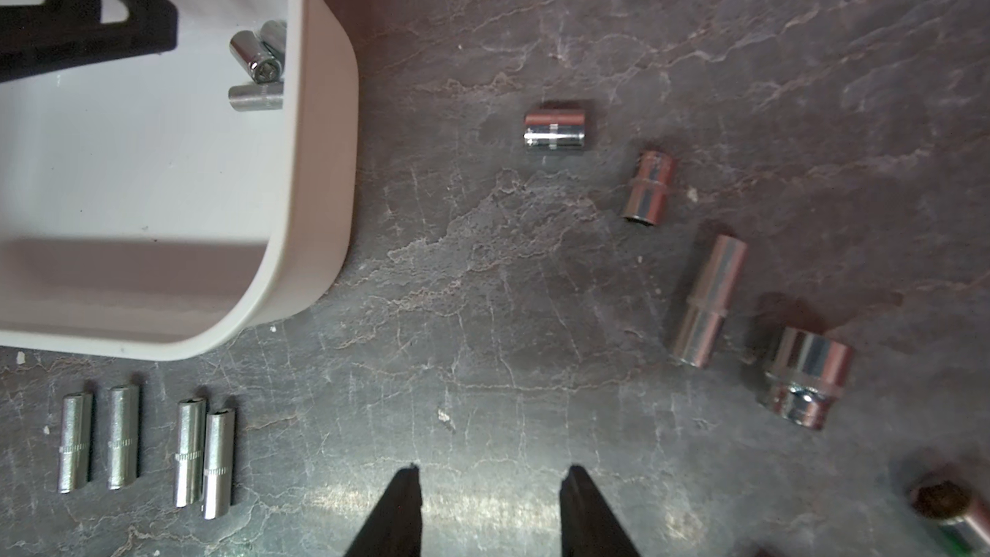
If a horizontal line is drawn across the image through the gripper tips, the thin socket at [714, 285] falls above it.
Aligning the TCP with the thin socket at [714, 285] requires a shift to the right.
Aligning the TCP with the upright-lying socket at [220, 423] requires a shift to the left.
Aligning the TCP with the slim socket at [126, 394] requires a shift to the left.
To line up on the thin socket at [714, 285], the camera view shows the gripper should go up.
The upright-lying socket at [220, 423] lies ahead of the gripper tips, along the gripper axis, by 8.6 cm.
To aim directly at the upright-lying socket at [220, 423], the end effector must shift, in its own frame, down.
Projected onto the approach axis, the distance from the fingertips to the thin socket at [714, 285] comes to 7.4 cm.
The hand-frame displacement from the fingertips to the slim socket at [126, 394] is 18.7 cm left, 6.6 cm down and 9.8 cm forward.
